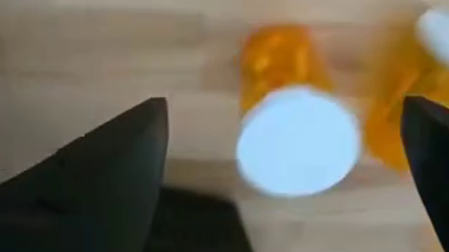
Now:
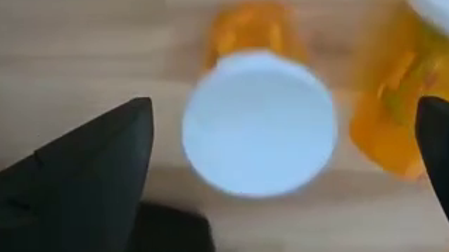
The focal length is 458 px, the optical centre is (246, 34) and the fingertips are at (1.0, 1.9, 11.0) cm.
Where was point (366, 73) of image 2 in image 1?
[377, 85]
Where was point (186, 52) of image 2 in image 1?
[223, 68]
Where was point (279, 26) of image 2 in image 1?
[304, 50]
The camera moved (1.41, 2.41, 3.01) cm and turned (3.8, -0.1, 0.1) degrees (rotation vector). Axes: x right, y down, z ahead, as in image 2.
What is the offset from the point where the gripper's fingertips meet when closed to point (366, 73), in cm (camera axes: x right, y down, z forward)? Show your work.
In image 1: (377, 85)
Lens distortion: small
With the camera's turn undone = (377, 85) rotated by (-3.8, 0.1, -0.1) degrees = (379, 116)
Disparity in y = 116 - 73 = 43 px
Pixels from centre = 116 - 34 = 82 px
Depth = (focal length * move down - pixels from centre * move ahead) / disparity = (458 * 2.41 - 82 * 3.01) / 43 = (1103.78 - 246.82) / 43 = 856.96 / 43 = 19.9 cm
Right of the camera = (x - centre x) * depth / focal length = (366 - 246) * 19.9 / 458 = 5.2 cm
Down from the camera = (y - centre y) * depth / focal length = (73 - 34) * 19.9 / 458 = 1.7 cm
From the fingertips = (right, down, depth) - fingertips = (5.2, 1.7, 19.9) - (1.0, 1.9, 11.0) = (4.2, -0.2, 8.9) cm
Would closing now pinch that exact spot? no
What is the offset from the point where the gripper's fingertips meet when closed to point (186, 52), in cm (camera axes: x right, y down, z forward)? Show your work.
In image 1: (223, 68)
Lens distortion: small
With the camera's turn undone = (223, 68) rotated by (-3.8, 0.1, -0.1) degrees = (224, 99)
Disparity in y = 99 - 52 = 47 px
Pixels from centre = 99 - 34 = 65 px
Depth = (focal length * move down - pixels from centre * move ahead) / disparity = (458 * 2.41 - 65 * 3.01) / 47 = (1103.78 - 195.65) / 47 = 908.13 / 47 = 19.3 cm
Right of the camera = (x - centre x) * depth / focal length = (186 - 246) * 19.3 / 458 = -2.5 cm
Down from the camera = (y - centre y) * depth / focal length = (52 - 34) * 19.3 / 458 = 0.8 cm
From the fingertips = (right, down, depth) - fingertips = (-2.5, 0.8, 19.3) - (1.0, 1.9, 11.0) = (-3.5, -1.1, 8.3) cm
Would closing now pinch that exact spot? no
